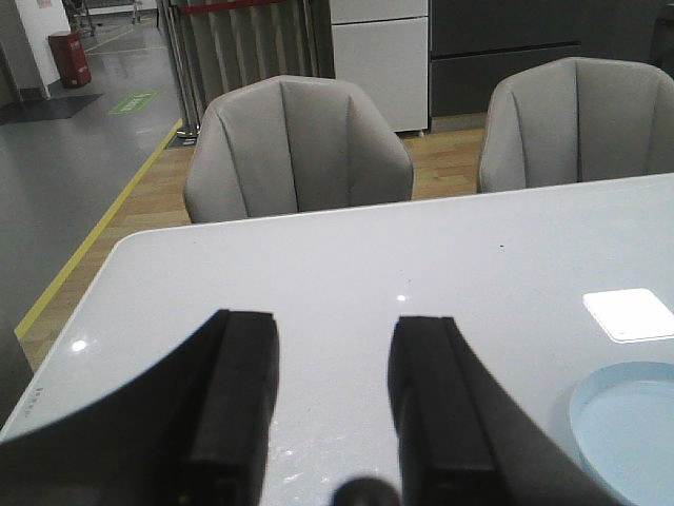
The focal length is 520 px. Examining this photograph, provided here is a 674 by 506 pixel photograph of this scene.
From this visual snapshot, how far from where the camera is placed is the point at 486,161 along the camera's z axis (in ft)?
3.34

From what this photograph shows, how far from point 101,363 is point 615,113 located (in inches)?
40.86

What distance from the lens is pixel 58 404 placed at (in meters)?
0.57

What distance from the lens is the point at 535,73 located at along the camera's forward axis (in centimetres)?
109.2

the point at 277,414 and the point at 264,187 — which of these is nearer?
the point at 277,414

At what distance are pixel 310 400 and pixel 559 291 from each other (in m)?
0.35

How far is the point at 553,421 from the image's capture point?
49.8cm

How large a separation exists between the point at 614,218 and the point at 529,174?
0.966ft

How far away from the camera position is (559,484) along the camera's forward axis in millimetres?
67

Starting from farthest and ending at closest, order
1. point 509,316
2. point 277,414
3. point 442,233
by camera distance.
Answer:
point 442,233 > point 509,316 > point 277,414

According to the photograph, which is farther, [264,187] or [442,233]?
[264,187]

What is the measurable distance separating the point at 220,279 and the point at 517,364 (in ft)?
1.39

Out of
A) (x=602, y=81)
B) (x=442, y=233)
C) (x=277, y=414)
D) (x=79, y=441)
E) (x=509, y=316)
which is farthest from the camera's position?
(x=602, y=81)

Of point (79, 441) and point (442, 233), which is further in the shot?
point (442, 233)

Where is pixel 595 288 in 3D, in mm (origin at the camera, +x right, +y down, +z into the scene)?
(331, 76, 669)

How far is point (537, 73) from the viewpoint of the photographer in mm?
1092

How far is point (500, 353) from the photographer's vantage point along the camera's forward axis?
58.2 centimetres

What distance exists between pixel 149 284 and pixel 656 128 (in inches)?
39.17

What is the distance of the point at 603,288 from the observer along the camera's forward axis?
66.8 centimetres

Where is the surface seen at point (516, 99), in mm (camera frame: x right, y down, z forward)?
(367, -266, 1067)

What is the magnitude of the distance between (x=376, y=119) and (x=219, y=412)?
1.09 metres

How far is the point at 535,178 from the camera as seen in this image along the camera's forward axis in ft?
3.59

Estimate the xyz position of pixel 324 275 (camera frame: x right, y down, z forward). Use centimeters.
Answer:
(-1.9, 6.7, 74.9)
